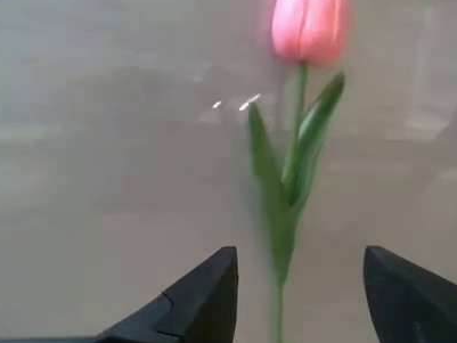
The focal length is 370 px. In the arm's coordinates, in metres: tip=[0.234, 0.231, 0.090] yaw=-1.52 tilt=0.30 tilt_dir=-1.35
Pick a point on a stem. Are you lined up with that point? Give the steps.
Stem: at (280, 284)
Spot straight below the gripper: (243, 181)
Error right in the picture ≈ 0.021 m
Error up in the picture ≈ -0.063 m
Picture right, in the arm's axes = (cos(yaw), sin(yaw)) = (cos(-1.52), sin(-1.52)) = (0.051, -0.999)
Picture up, in the arm's axes = (-sin(yaw), cos(yaw)) = (0.999, 0.051)
Move = error right × picture right + error up × picture up = 0.021 × (0.051, -0.999) + (-0.063) × (0.999, 0.051) = (-0.062, -0.024) m
New position = tip + move = (0.234, 0.231) + (-0.062, -0.024) = (0.172, 0.207) m
Length of the move = √((-0.062)² + (-0.024)²) = 0.066 m
Lined up (within 0.02 m)? 0.066 ≥ 0.02, so no
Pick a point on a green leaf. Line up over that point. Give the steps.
Green leaf: at (275, 205)
Spot straight below the gripper: (243, 181)
Error right in the picture ≈ 0.016 m
Error up in the picture ≈ -0.013 m
Picture right, in the arm's axes = (cos(yaw), sin(yaw)) = (cos(-1.52), sin(-1.52)) = (0.051, -0.999)
Picture up, in the arm's axes = (-sin(yaw), cos(yaw)) = (0.999, 0.051)
Move = error right × picture right + error up × picture up = 0.016 × (0.051, -0.999) + (-0.013) × (0.999, 0.051) = (-0.012, -0.017) m
New position = tip + move = (0.234, 0.231) + (-0.012, -0.017) = (0.222, 0.214) m
Length of the move = √((-0.012)² + (-0.017)²) = 0.021 m
Lined up before the move (within 0.02 m)? 0.021 ≥ 0.02, so no
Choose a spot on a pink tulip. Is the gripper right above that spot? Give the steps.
Pink tulip: at (310, 14)
Spot straight below the gripper: (243, 181)
Error right in the picture ≈ 0.028 m
Error up in the picture ≈ 0.078 m
Picture right, in the arm's axes = (cos(yaw), sin(yaw)) = (cos(-1.52), sin(-1.52)) = (0.051, -0.999)
Picture up, in the arm's axes = (-sin(yaw), cos(yaw)) = (0.999, 0.051)
Move = error right × picture right + error up × picture up = 0.028 × (0.051, -0.999) + 0.078 × (0.999, 0.051) = (0.079, -0.024) m
New position = tip + move = (0.234, 0.231) + (0.079, -0.024) = (0.313, 0.207) m
Length of the move = √(0.079² + (-0.024)²) = 0.083 m
Lined up (within 0.02 m)? 0.083 ≥ 0.02, so no
